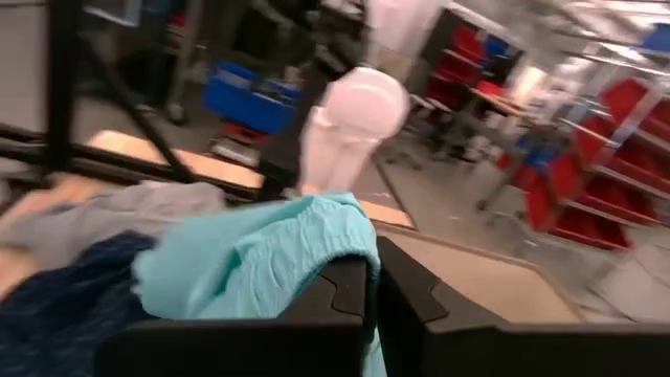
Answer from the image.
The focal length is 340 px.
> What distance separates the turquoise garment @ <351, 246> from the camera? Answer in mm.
approximately 89 millimeters
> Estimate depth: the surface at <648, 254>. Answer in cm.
approximately 311.4 centimeters
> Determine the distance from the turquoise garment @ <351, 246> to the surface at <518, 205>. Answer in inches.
approximately 152.2 inches
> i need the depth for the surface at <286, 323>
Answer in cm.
approximately 3.6 centimeters
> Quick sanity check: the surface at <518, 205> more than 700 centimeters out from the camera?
nope
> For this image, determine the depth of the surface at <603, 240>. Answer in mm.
approximately 3002 millimeters
